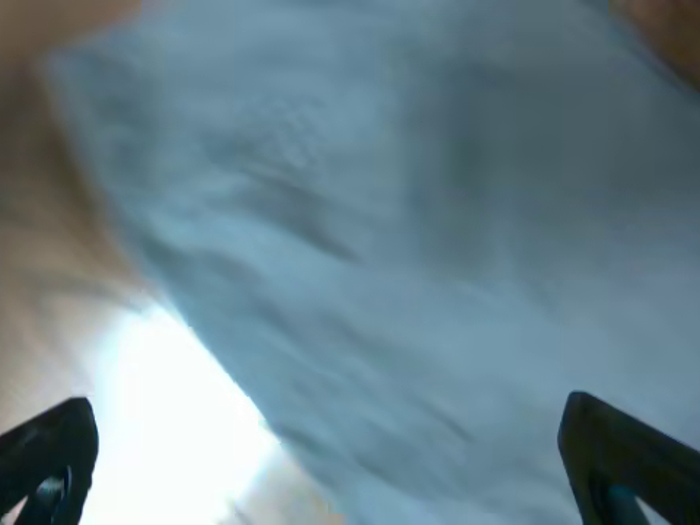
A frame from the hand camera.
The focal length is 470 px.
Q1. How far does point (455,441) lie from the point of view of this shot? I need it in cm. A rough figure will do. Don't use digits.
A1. Twenty-seven centimetres

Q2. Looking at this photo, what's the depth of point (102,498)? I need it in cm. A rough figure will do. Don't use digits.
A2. Thirty centimetres

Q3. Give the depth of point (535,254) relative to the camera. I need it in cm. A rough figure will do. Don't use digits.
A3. Twenty-five centimetres

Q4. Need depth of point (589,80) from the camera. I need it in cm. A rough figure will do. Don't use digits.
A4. Twenty-four centimetres

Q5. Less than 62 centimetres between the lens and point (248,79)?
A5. Yes

